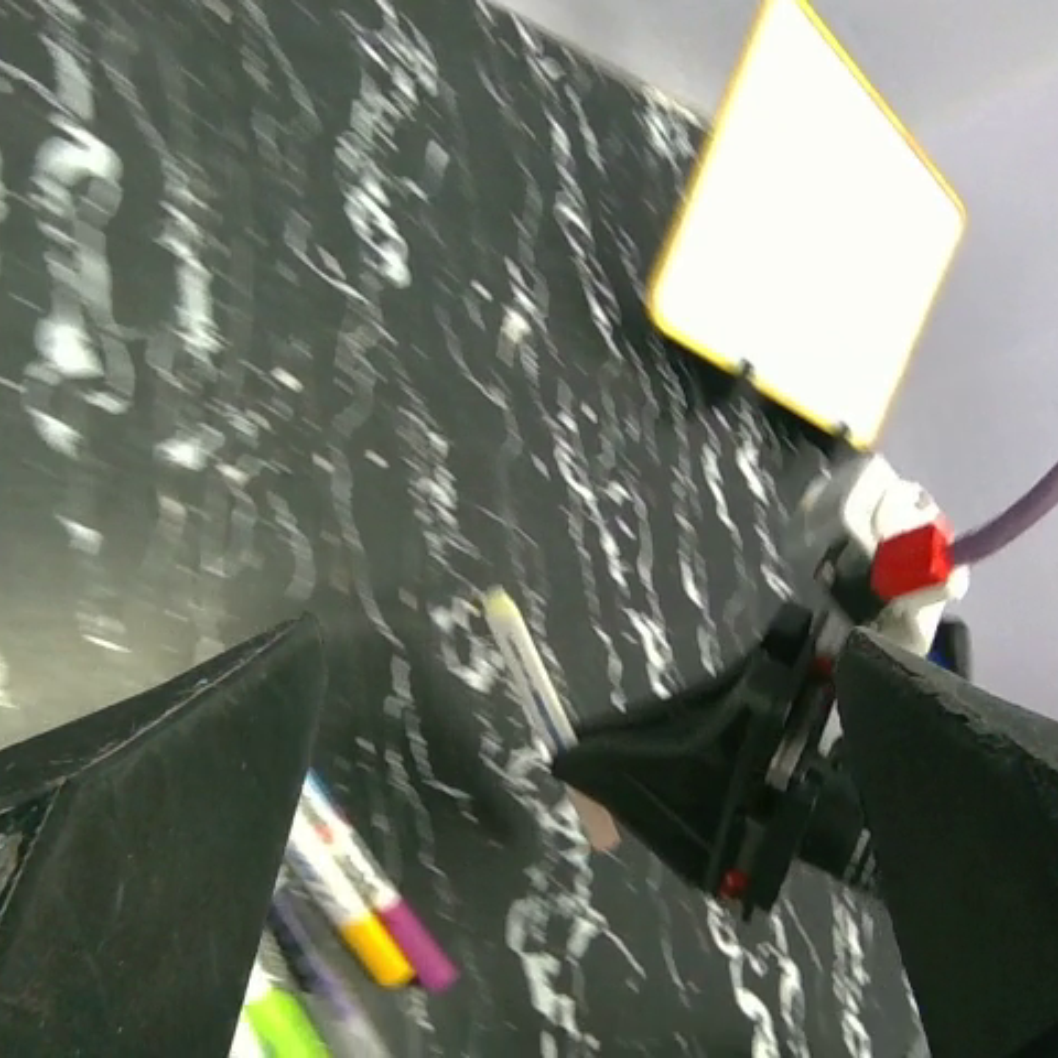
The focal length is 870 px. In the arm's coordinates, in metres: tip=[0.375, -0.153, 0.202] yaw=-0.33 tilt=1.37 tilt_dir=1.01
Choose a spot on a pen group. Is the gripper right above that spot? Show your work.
Pen group: pixel (300, 1001)
Where the gripper would land: (119, 749)
Gap right in the image ≈ 0.073 m
Gap up in the image ≈ -0.073 m
Image right, in the arm's axes = (cos(yaw), sin(yaw)) = (cos(-0.33), sin(-0.33)) = (0.946, -0.324)
Image up, in the arm's axes = (-sin(yaw), cos(yaw)) = (0.324, 0.946)
Move = gap right · image right + gap up · image up = 0.073 · (0.946, -0.324) + (-0.073) · (0.324, 0.946) = (0.045, -0.093) m
New position = tip + move = (0.375, -0.153) + (0.045, -0.093) = (0.420, -0.246) m
Length of the move = √(0.045² + (-0.093)²) = 0.103 m
Lined up (within 0.02 m)? 0.103 ≥ 0.02, so no
